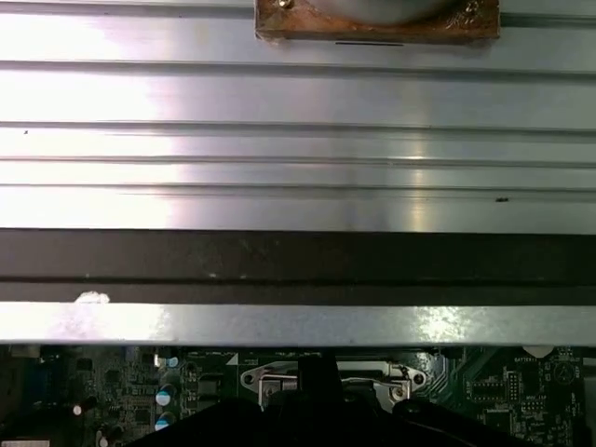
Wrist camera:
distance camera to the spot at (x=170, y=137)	0.238 meters.
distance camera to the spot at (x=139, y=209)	0.238 meters.
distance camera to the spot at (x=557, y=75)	0.244 meters.
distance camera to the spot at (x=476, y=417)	0.205 meters.
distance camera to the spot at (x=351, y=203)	0.241 meters.
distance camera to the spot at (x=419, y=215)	0.242 meters.
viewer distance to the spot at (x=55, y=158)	0.238 meters.
